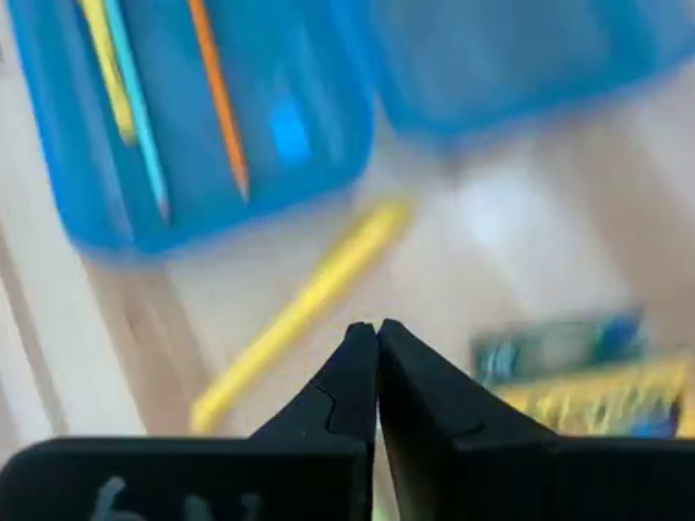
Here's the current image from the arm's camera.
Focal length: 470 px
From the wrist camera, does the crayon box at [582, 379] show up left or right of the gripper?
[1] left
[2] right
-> [2] right
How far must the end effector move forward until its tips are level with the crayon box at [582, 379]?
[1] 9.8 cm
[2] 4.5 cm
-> [2] 4.5 cm
